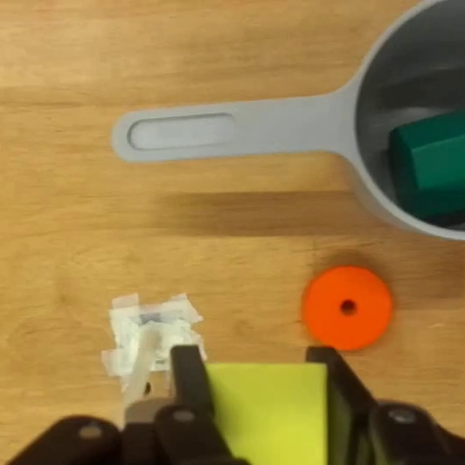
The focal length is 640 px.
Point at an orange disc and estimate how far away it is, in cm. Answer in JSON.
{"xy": [348, 301], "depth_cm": 28.0}
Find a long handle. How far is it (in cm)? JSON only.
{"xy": [291, 124], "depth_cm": 22.7}
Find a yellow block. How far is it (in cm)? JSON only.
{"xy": [268, 396], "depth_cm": 15.0}
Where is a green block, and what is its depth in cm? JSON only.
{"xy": [457, 150], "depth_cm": 23.5}
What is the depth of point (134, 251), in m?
0.299
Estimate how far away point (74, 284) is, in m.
0.305
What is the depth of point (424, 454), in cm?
10.9
